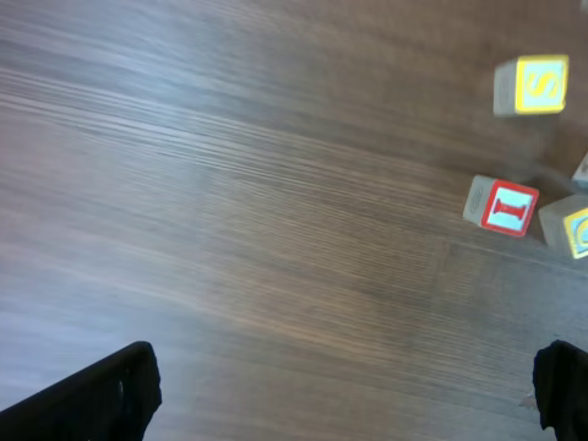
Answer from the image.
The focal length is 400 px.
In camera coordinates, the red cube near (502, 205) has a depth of 9.4 inches.
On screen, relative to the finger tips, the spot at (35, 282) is higher.
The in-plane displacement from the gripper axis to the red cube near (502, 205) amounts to 3.5 inches to the right and 0.9 inches down.
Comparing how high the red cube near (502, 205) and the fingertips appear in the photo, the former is higher.
